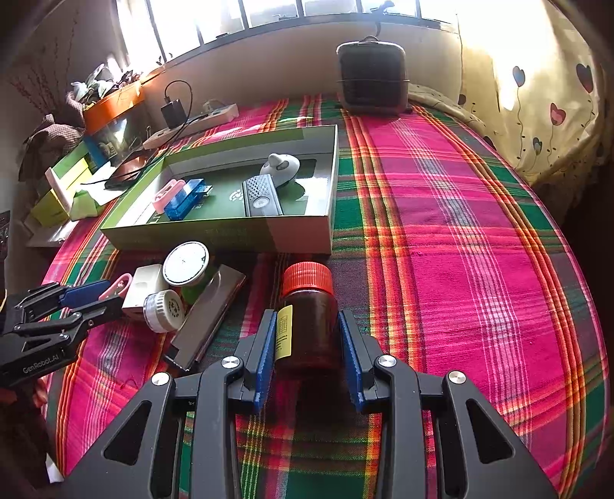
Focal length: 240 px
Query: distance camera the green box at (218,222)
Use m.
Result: 0.149 m
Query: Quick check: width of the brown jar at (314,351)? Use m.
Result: 0.028 m
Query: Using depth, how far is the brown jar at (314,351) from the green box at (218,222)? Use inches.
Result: 4.1 in
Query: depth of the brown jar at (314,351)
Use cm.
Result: 9.3 cm
